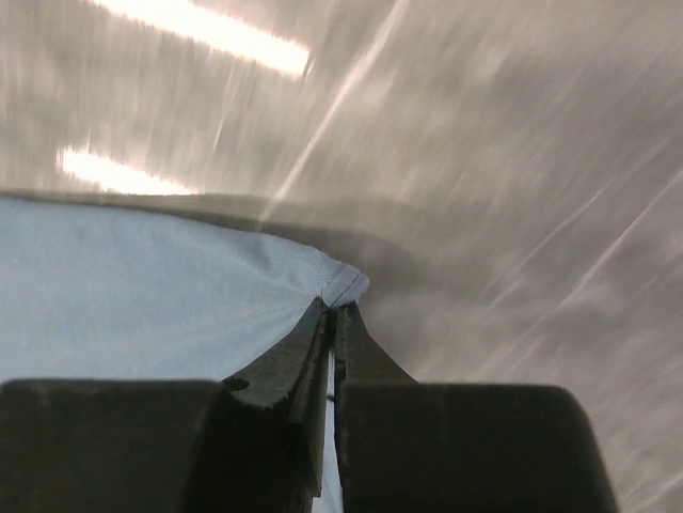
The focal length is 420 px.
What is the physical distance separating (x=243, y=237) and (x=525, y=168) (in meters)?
0.11

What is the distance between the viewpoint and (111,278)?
0.608 feet

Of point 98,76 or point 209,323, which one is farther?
point 209,323

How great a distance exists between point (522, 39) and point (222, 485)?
149 mm

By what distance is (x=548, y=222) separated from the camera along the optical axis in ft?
0.51

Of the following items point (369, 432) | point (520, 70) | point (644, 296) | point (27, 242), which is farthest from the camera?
point (27, 242)

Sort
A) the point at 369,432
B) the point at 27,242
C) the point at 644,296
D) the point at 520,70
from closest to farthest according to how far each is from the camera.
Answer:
the point at 369,432 < the point at 520,70 < the point at 644,296 < the point at 27,242

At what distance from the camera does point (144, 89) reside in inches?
6.05

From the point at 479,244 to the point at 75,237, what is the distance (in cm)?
16.9

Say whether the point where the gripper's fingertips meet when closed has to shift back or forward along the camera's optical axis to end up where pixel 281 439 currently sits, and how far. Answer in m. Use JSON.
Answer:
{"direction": "back", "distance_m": 0.099}

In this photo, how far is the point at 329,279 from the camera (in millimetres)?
159

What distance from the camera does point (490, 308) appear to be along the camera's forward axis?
0.563ft

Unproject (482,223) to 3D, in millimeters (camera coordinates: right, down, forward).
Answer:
(50, -12, 159)

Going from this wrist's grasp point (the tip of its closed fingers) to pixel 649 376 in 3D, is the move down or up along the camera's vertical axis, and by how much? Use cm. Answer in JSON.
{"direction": "down", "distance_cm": 3.3}

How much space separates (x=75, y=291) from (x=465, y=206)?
17.7 centimetres

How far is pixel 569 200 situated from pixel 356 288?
3.31 inches

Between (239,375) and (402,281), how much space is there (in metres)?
0.10

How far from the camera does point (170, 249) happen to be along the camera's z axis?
174 millimetres

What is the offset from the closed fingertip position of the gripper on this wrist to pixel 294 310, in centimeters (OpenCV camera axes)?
(-1.8, 0.5, 2.6)

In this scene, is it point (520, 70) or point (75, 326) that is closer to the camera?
point (520, 70)

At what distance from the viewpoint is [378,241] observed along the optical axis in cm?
16.6

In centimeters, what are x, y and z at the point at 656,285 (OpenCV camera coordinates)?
(11.9, 1.2, 16.1)

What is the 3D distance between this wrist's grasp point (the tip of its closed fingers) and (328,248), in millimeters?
29

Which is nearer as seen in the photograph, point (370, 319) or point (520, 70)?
point (520, 70)

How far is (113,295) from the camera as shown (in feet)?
0.62

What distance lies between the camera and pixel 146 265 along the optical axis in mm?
179

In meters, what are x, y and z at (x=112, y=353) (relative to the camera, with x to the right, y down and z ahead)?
(-0.117, 0.049, 0.205)
